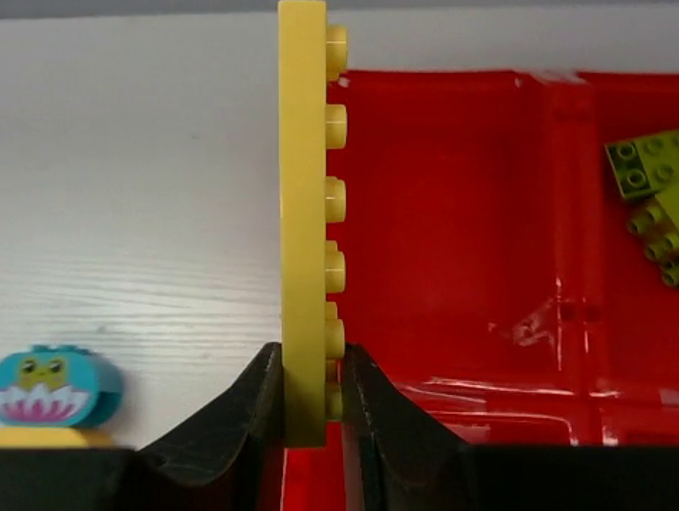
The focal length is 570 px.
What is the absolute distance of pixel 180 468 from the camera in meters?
0.068

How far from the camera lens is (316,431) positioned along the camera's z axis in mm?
124

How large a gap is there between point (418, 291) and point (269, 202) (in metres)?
0.102

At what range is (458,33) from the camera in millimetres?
361

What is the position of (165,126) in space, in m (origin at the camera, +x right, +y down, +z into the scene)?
(-0.111, -0.082, 0.355)

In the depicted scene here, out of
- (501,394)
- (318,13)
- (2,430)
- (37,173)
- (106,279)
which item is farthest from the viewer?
(37,173)

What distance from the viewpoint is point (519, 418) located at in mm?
222

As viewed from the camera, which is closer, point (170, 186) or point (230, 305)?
point (230, 305)

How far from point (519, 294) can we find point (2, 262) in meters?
0.303

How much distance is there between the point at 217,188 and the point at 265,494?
274mm

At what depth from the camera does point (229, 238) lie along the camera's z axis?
331 millimetres

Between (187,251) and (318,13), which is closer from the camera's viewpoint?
(318,13)

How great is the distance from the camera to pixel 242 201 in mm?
338

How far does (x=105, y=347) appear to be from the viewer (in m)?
0.317

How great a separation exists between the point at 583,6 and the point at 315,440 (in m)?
0.346

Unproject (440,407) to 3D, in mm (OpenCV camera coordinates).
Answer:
(40, 60, 223)

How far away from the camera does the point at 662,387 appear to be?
0.220 meters

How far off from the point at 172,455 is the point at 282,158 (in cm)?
6.8

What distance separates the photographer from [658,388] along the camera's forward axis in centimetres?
22.0

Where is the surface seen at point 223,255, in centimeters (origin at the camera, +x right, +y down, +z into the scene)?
(-6.8, 0.0, 32.8)

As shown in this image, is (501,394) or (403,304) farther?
(403,304)

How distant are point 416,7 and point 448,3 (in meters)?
0.024

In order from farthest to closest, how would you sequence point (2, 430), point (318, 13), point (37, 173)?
point (37, 173) > point (2, 430) > point (318, 13)
